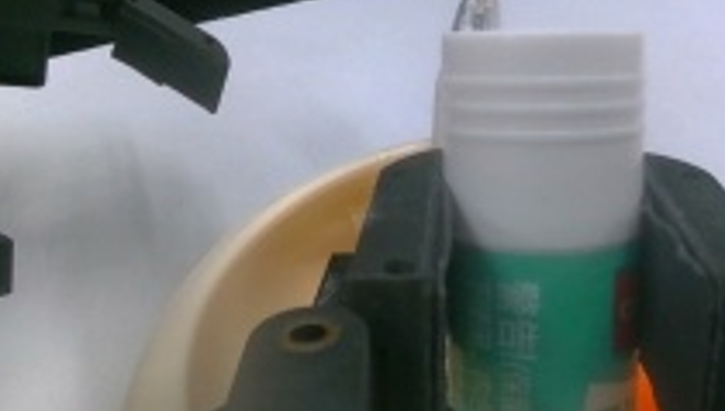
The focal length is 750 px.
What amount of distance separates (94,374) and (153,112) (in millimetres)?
156

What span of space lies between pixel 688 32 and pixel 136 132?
26.1 cm

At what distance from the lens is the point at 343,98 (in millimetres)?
347

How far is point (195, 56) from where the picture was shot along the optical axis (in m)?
0.245

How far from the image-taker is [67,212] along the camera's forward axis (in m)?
0.311

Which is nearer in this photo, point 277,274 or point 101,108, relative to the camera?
point 277,274

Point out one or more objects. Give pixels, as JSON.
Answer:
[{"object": "glue stick", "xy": [543, 205]}]

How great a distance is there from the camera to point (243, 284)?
12.6 cm

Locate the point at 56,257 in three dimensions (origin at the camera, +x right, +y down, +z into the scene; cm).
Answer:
(-10.8, 1.8, 29.0)

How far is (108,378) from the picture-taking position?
0.240 m

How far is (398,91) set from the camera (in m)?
0.342

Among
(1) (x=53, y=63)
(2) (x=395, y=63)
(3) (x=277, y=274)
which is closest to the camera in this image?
(3) (x=277, y=274)

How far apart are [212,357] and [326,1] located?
1.145 feet

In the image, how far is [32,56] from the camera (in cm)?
25.5

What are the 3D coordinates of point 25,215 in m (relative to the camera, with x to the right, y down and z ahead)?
(-0.129, 0.003, 0.315)

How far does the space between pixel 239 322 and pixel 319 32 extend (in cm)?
30.0

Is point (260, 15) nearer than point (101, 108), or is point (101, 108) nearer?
point (101, 108)

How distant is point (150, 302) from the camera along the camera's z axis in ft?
0.860
